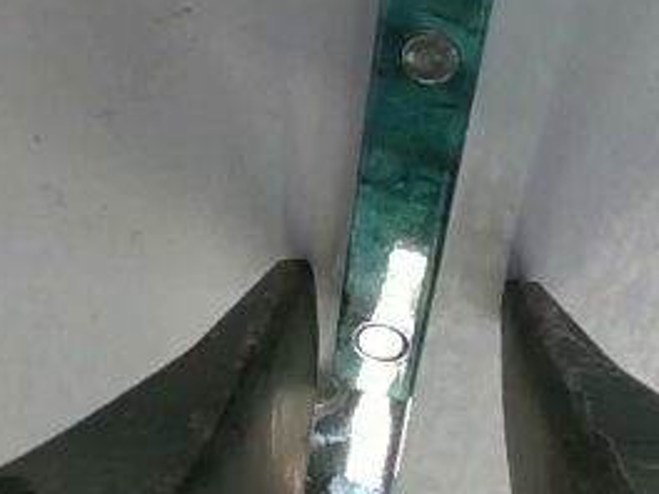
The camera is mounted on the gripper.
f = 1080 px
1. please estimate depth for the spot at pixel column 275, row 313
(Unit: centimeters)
12.9 centimeters.
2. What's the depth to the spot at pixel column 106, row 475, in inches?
3.3 inches.
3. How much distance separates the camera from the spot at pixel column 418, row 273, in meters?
0.146 meters.
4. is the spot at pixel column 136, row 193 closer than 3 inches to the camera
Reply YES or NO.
NO.
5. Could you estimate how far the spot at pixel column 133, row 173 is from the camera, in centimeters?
14.5 centimeters.
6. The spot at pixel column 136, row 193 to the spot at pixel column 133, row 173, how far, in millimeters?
3 millimeters.
